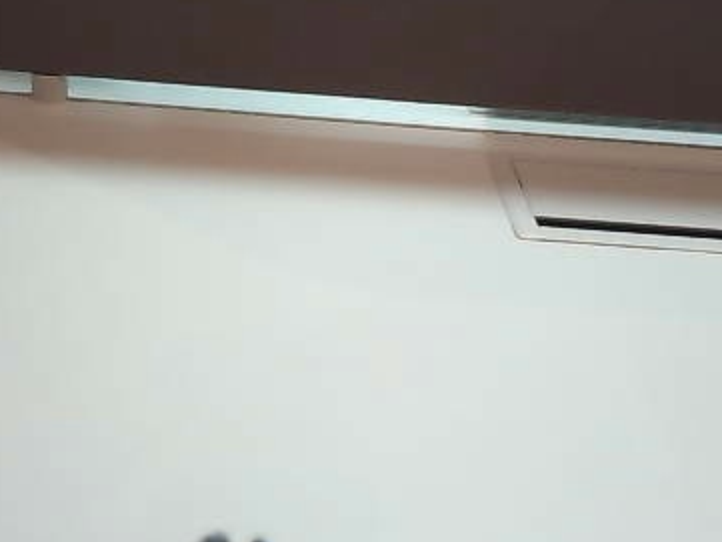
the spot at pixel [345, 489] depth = 33 centimeters
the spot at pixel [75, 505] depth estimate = 31 centimeters
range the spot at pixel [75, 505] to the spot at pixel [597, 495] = 19 centimeters
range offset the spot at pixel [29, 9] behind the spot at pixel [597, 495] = 23 centimeters
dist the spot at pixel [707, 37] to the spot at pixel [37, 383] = 46 centimeters
